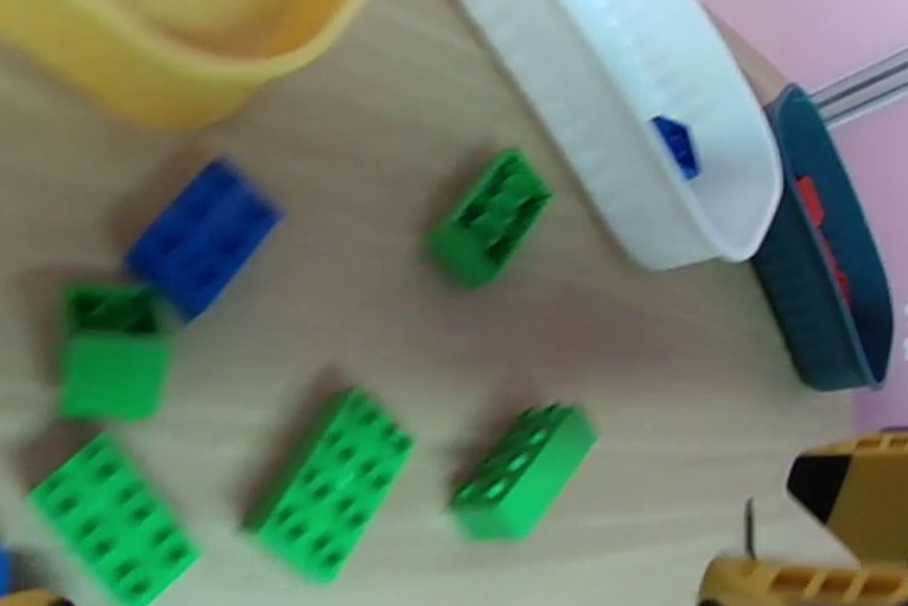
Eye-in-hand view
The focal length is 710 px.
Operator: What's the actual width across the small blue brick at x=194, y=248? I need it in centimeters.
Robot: approximately 3.1 cm
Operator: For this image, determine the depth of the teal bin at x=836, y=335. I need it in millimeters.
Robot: approximately 439 mm
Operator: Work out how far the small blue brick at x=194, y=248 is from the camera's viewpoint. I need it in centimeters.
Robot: approximately 22.5 cm
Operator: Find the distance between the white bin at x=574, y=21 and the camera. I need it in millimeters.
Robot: approximately 308 mm
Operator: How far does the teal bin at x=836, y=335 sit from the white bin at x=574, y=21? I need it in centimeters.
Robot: approximately 31.8 cm
